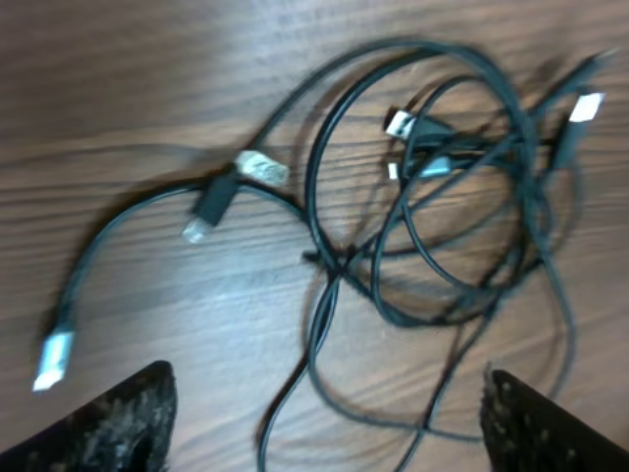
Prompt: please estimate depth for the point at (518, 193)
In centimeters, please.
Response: 22.5

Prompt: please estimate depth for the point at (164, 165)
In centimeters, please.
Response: 17.6

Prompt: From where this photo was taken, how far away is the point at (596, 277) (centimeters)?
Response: 27.2

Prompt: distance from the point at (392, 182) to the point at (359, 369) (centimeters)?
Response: 11.8

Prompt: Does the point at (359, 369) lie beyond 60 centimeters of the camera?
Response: no

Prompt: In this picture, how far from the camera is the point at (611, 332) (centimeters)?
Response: 30.4

